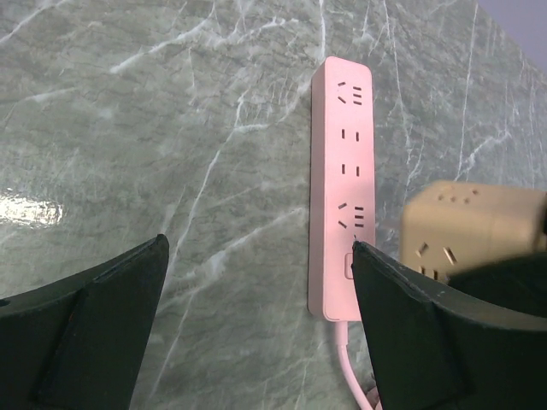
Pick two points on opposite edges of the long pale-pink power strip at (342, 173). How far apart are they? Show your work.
Real size ≈ 24.1 cm
Edges: (340, 363), (344, 59)
Size in pixels = √((344 - 340)² + (363 - 59)²) = 304 px
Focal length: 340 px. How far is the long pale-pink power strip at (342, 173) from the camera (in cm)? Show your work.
Depth = focal length × real size / size in pixels = 340 × 24.1 / 304 = 27.0 cm
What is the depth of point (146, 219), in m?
0.193
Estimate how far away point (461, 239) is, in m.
0.154
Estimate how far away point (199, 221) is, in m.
0.211
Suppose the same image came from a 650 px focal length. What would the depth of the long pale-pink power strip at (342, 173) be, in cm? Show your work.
Depth = focal length × real size / size in pixels = 650 × 24.1 / 304 = 51.5 cm
